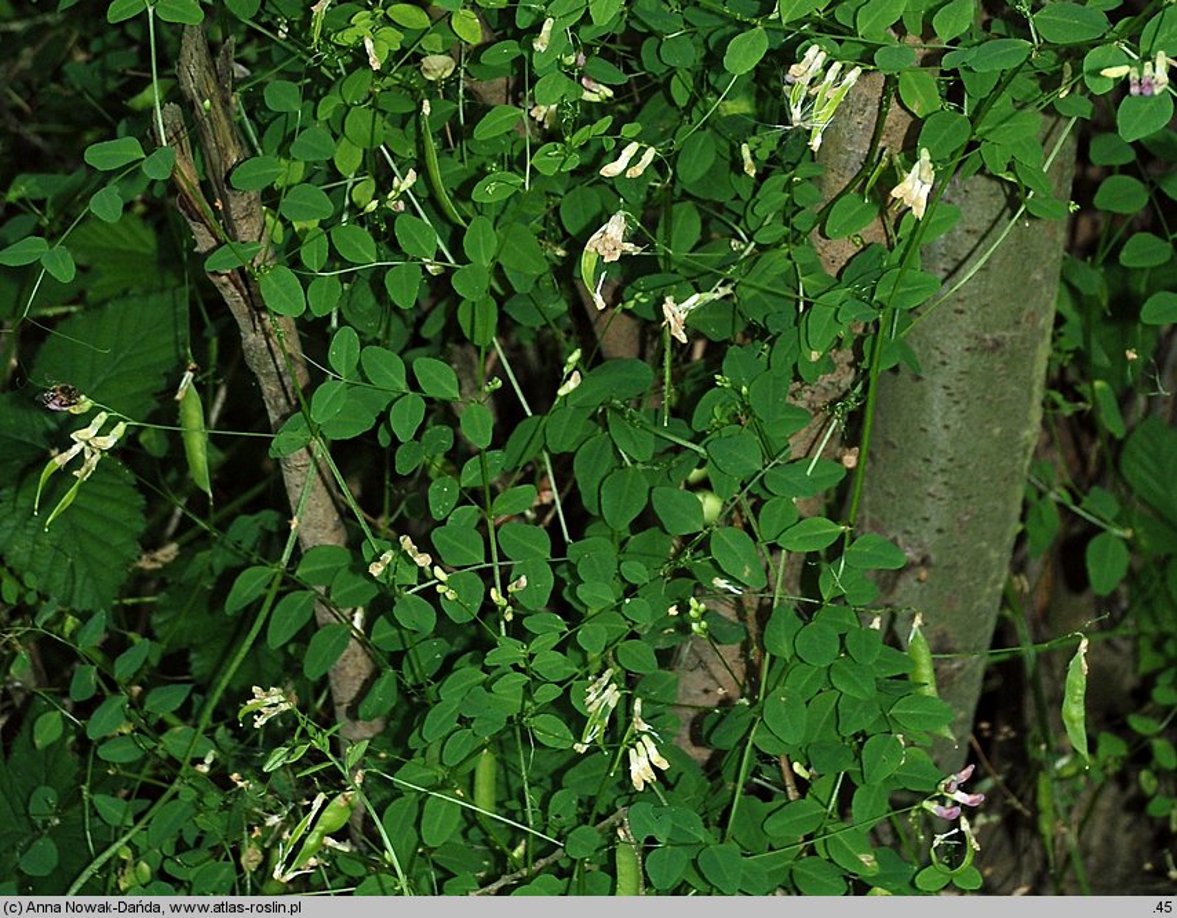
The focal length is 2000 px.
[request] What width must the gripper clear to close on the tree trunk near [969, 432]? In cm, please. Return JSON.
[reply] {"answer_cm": 4.4}
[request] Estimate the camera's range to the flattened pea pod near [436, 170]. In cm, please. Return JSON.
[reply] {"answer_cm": 48.4}
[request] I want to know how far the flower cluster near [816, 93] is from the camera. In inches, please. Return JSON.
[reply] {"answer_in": 18.3}
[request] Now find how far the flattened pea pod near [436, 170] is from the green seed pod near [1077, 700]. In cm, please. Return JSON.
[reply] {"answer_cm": 19.8}
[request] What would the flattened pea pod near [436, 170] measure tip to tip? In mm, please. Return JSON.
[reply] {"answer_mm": 30}
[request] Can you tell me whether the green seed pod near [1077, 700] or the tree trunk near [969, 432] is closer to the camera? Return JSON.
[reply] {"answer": "green seed pod"}
